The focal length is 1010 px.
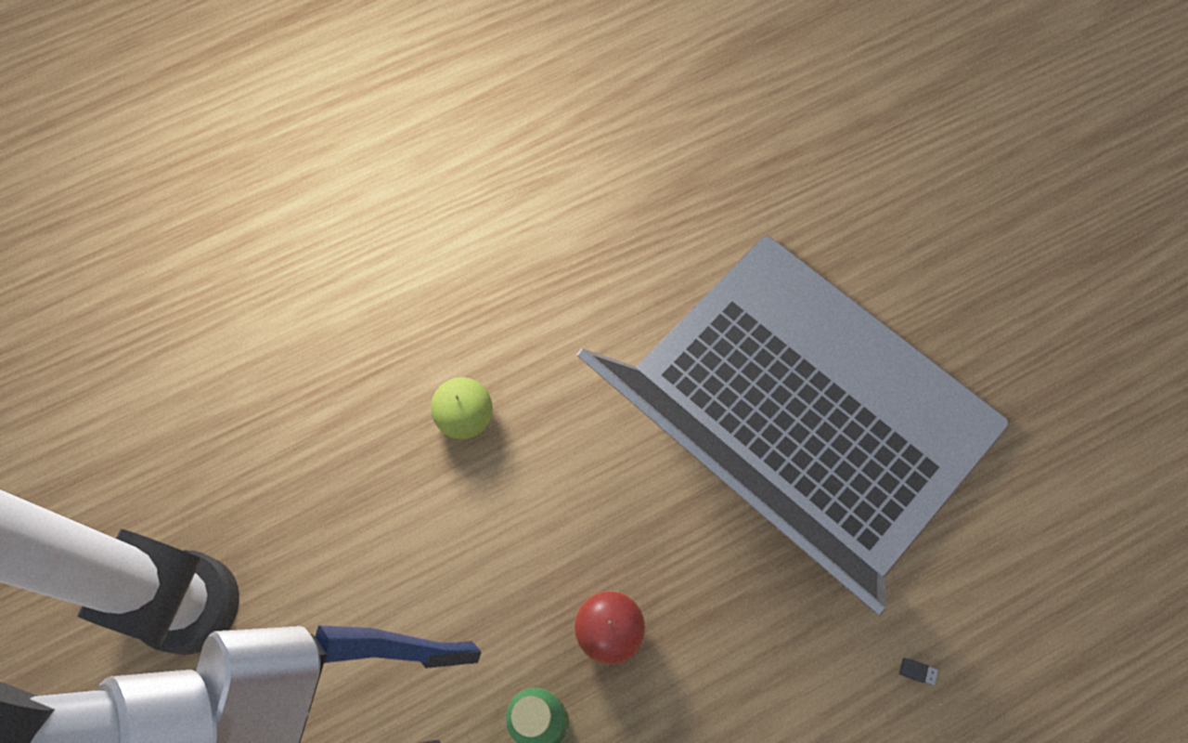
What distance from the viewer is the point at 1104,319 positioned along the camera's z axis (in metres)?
1.046

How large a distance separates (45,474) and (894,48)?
1028 millimetres

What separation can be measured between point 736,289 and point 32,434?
28.96 inches

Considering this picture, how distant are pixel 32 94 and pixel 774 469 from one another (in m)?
0.948

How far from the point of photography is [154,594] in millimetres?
832

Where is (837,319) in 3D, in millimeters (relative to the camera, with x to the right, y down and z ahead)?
(251, -54, 1040)

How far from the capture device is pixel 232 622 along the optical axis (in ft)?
3.114

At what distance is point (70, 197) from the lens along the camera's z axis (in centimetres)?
112.4

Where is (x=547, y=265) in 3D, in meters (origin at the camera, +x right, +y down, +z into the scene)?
(-0.050, -0.114, 1.082)

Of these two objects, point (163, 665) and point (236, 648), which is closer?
point (236, 648)

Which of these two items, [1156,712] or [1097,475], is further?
[1097,475]

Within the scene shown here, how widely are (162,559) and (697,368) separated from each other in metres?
0.523

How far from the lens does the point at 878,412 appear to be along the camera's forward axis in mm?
1003

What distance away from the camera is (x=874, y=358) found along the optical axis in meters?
1.024

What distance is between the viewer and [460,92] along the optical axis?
1163 millimetres

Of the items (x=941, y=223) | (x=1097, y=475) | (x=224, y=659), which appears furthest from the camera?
(x=941, y=223)

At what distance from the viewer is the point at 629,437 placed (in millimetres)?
1012
